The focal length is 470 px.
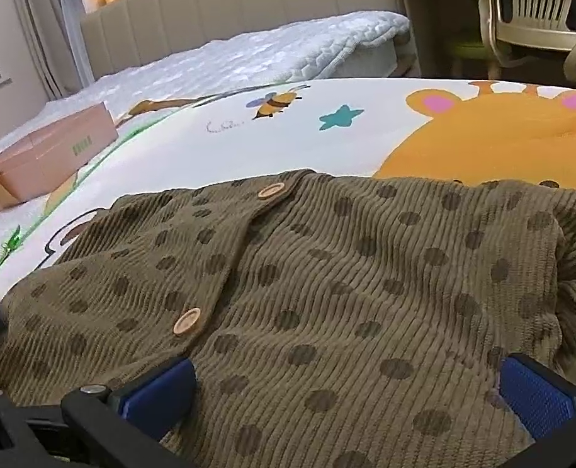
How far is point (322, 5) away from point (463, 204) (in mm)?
1386

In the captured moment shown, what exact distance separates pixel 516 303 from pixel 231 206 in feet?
0.406

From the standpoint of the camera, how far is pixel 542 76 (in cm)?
115.7

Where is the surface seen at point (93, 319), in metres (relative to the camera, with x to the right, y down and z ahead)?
(-0.077, 0.032, 0.173)

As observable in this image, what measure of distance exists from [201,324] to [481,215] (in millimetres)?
117

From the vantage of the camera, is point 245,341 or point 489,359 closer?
point 489,359

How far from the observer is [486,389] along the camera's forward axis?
0.124 m

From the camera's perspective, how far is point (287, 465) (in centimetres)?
12.1

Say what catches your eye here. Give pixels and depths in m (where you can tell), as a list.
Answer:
- bed (254, 55)
- brown corduroy garment (359, 289): 0.169 m
- cartoon-print mat (561, 150): 0.277 m
- pink box (45, 157): 0.563 m

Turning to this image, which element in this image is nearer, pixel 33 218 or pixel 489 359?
pixel 489 359

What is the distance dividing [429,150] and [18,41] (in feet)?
9.361

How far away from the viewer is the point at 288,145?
1.359 feet

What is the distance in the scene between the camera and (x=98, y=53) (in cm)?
193.1

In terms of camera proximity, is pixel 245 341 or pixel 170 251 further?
pixel 170 251

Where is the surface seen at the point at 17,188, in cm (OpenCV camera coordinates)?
(-37.9, -6.7, 57.7)

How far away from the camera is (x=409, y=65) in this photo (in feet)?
4.460

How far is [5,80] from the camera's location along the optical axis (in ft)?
7.632

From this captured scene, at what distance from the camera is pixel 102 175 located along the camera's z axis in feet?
1.691
